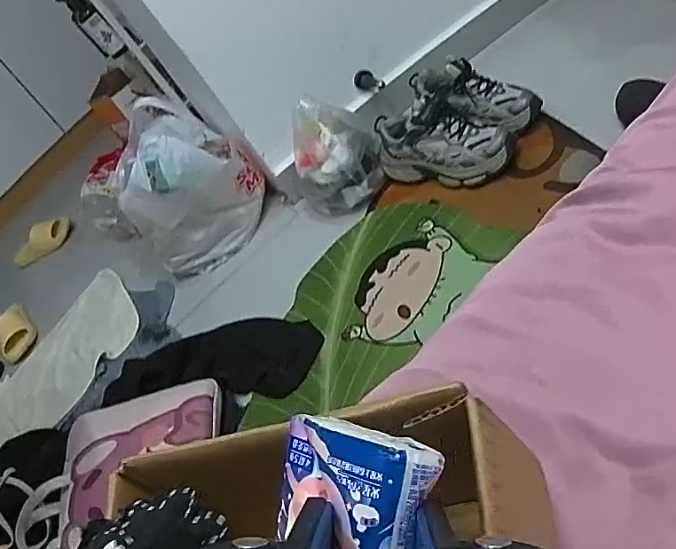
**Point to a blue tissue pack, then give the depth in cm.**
column 357, row 524, 12.4 cm

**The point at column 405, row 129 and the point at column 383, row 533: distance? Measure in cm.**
~106.8 cm

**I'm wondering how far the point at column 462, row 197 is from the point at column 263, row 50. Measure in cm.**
~45.1 cm

